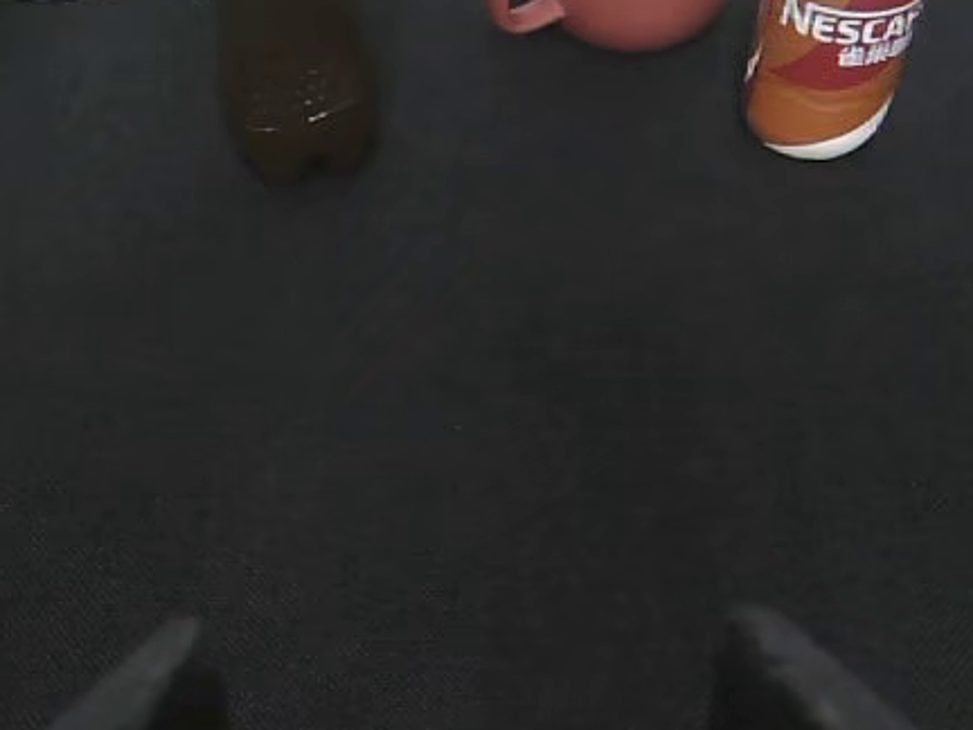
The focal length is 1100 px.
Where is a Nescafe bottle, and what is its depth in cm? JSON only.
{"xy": [838, 64], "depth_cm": 36.9}
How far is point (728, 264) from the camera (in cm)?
36.5
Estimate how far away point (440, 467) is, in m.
0.323
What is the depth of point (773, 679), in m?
0.101
